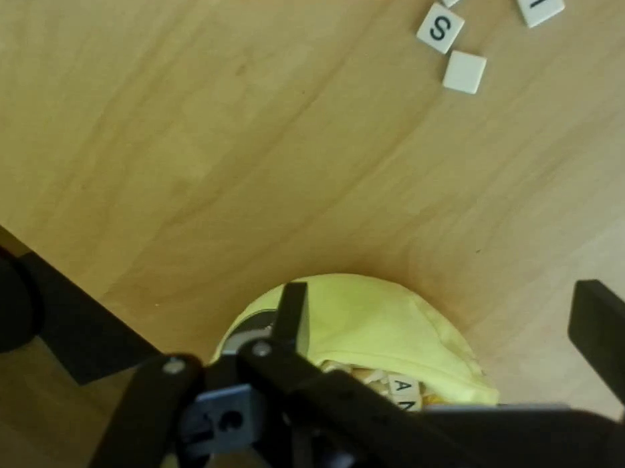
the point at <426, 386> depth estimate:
0.271 meters
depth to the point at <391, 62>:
0.261 meters
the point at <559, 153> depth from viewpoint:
0.262 meters
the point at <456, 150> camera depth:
0.272 meters
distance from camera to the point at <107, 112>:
0.304 meters
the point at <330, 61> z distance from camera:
0.267 meters
